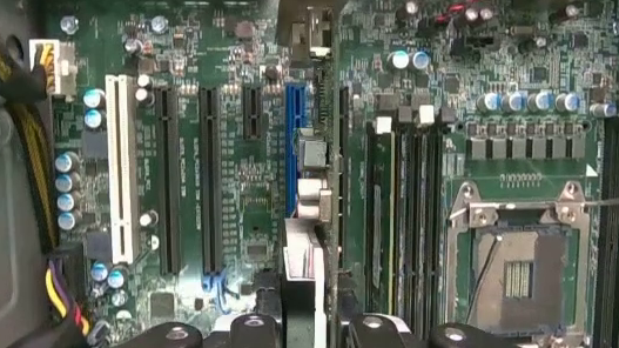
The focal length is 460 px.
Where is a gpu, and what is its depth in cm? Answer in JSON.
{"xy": [304, 305], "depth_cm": 12.6}
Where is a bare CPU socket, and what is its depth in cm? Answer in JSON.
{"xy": [520, 274], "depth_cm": 23.7}
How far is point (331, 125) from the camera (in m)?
0.13
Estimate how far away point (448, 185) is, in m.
0.23
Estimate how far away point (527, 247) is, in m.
0.23
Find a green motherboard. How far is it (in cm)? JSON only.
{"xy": [231, 216], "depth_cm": 22.6}
